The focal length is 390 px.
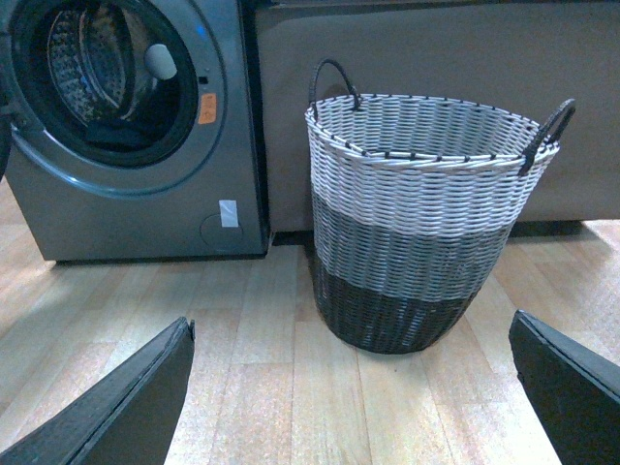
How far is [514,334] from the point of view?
100 millimetres

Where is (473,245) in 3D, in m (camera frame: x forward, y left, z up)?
(0.610, -0.258, -0.013)

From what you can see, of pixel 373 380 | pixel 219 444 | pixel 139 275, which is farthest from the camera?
pixel 139 275

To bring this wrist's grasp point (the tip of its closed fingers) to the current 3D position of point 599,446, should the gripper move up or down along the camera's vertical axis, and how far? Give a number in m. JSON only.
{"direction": "down", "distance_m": 0.018}

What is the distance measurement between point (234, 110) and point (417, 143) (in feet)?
1.349

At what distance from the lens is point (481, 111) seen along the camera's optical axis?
77.8cm

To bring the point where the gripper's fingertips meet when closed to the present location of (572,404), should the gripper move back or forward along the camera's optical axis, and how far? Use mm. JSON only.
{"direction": "back", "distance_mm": 20}

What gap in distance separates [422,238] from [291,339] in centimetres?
37.1

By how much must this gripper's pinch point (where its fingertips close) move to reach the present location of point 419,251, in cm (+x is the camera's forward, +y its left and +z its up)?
(51.4, -16.7, 0.0)

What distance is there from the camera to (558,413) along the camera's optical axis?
0.275 feet

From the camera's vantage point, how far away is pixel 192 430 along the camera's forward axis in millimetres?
627

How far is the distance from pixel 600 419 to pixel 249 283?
0.919 meters

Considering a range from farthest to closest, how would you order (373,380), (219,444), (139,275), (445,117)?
(139,275), (445,117), (373,380), (219,444)

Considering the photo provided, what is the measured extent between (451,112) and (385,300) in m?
0.433

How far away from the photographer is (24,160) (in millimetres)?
861

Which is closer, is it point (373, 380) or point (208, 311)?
point (373, 380)

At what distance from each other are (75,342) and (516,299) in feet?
3.233

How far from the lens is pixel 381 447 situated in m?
0.601

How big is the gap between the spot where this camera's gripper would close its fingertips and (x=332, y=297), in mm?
667

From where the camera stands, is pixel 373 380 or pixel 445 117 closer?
pixel 373 380

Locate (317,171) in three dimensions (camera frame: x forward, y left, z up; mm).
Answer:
(664, -12, 112)

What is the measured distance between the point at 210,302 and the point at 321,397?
364 mm

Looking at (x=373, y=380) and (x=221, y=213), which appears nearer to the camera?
(x=373, y=380)

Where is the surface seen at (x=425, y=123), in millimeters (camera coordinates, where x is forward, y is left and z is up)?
(855, -256, 253)

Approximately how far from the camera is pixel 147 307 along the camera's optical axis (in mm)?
886

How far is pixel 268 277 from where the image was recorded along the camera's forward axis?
0.982 meters

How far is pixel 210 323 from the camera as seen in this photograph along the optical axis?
2.775 ft
